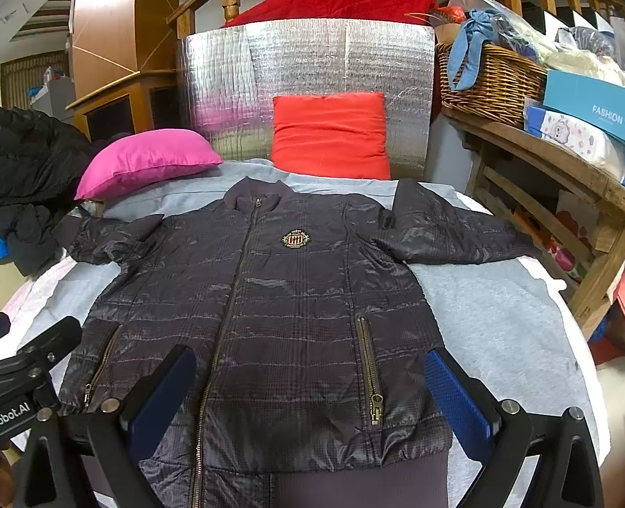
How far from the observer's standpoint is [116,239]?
402 mm

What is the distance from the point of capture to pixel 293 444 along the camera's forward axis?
0.197 meters

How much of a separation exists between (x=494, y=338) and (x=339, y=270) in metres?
0.248

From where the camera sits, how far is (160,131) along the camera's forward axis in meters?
0.622

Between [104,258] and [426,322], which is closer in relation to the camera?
[426,322]

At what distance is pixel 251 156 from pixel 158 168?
549mm

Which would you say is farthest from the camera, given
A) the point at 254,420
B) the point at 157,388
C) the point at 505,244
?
the point at 505,244

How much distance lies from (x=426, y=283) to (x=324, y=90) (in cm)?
81.7

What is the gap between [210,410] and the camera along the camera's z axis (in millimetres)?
216

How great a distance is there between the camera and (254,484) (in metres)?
0.172

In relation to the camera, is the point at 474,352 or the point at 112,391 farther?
the point at 474,352

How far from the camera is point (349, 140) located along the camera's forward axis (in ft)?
2.728

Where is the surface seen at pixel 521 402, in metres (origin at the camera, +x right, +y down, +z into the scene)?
(0.253, 0.174, 0.222)

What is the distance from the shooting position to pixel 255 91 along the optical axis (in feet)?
2.945

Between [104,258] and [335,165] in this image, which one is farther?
[335,165]

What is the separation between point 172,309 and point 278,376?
0.187 metres

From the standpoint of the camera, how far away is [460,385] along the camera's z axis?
0.076 meters

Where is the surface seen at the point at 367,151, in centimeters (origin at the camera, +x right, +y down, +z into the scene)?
(17.5, -32.8, 82.7)

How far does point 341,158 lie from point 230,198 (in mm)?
388

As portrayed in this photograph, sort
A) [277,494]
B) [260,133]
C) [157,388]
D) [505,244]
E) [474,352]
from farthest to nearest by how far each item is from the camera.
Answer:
[260,133], [505,244], [474,352], [277,494], [157,388]

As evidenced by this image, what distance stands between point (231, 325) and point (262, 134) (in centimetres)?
89.4

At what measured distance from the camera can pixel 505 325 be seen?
0.317 m

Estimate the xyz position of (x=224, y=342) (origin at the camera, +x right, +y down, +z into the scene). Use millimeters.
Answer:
(-101, 100, 291)
